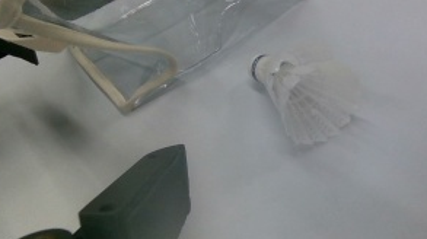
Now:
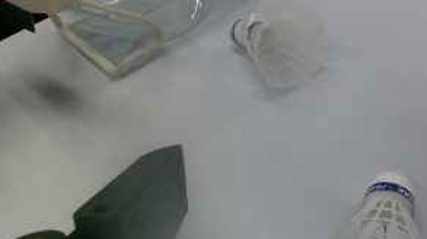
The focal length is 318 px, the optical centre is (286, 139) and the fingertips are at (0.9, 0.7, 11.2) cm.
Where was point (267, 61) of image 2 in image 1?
[291, 108]
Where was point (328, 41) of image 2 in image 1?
[360, 90]
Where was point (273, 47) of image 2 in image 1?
[297, 90]
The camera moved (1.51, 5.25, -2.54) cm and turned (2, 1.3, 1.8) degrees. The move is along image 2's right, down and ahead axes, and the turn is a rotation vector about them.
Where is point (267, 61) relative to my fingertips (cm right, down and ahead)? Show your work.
Match in image 1: (291, 108)
Lens distortion: small
With the camera's turn undone = (291, 108) rotated by (-2, -1.3, -1.8) degrees = (283, 119)
Parallax in y = 119 - 61 = 58 px
Pixels from centre = 119 - 139 = -20 px
Depth = (focal length * move down - pixels from centre * move ahead) / parallax = (318 * 5.25 - (-20) * (-2.54)) / 58 = (1669.5 - 50.8) / 58 = 1618.7 / 58 = 27.9 cm
Right of the camera = (x - centre x) * depth / focal length = (267 - 286) * 27.9 / 318 = -1.7 cm
Down from the camera = (y - centre y) * depth / focal length = (61 - 139) * 27.9 / 318 = -6.8 cm
From the fingertips = (right, down, depth) - fingertips = (-1.7, -6.8, 27.9) - (0.9, 0.7, 11.2) = (-2.6, -7.5, 16.7) cm
Between the fingers? no
